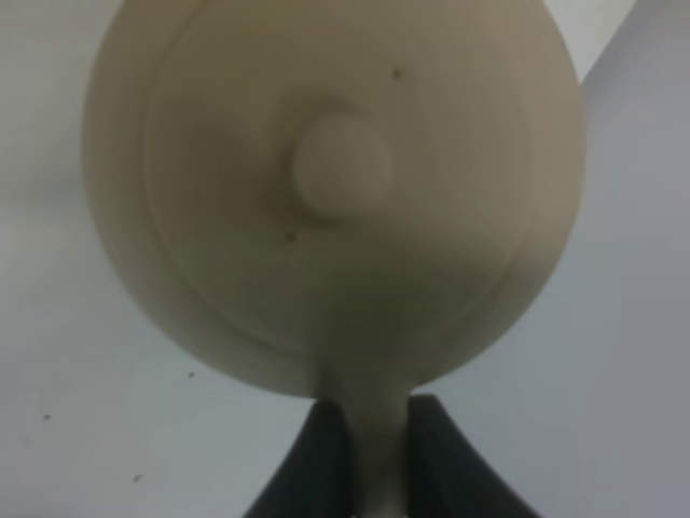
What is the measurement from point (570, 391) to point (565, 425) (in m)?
0.02

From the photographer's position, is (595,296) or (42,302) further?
(595,296)

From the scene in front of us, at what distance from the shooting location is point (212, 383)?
1.060 ft

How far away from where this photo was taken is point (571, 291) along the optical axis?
17.80 inches

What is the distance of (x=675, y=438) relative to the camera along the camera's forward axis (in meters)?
0.44

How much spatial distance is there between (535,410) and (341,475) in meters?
0.40

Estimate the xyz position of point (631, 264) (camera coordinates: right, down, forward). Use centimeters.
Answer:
(19.2, 0.1, 43.7)

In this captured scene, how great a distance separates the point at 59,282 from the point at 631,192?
0.36 m

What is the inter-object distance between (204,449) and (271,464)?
91mm

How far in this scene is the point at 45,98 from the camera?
0.17 m

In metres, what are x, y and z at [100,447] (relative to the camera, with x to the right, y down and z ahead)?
(-0.107, 0.081, 0.290)

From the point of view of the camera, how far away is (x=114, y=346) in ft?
0.83

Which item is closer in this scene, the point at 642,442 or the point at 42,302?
the point at 42,302

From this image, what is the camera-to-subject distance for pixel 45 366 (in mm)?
234

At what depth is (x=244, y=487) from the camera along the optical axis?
1.432 ft

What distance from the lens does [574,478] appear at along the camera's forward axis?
0.45 meters

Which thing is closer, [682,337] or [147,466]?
[147,466]

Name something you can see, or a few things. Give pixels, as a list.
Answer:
- brown teapot (335, 183)
